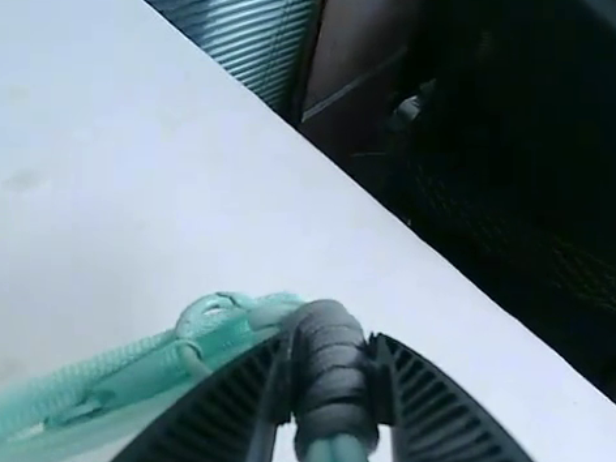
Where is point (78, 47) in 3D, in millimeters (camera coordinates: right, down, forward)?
(-187, -150, 499)

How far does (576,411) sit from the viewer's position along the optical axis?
1.416 feet

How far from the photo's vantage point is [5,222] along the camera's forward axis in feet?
1.269

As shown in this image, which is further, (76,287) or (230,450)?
(76,287)

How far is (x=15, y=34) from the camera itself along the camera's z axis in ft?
1.591

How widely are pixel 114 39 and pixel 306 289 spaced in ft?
0.905

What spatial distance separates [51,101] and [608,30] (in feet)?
1.445

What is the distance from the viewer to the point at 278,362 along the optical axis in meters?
0.122

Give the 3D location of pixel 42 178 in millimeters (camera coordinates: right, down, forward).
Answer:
(-180, -36, 415)

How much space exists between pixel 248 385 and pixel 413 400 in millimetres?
31

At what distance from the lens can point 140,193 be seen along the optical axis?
17.19 inches

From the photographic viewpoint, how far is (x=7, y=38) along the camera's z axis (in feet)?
1.573

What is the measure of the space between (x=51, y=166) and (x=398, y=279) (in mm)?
264

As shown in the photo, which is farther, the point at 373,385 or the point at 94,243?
the point at 94,243

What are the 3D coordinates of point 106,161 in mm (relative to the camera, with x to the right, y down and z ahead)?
(-147, -51, 441)

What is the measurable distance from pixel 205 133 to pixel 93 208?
4.57 inches

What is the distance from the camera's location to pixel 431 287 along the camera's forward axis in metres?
0.462

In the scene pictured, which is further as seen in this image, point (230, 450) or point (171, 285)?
point (171, 285)

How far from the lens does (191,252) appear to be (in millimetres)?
423

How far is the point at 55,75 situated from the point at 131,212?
0.451ft

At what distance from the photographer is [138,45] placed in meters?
0.525
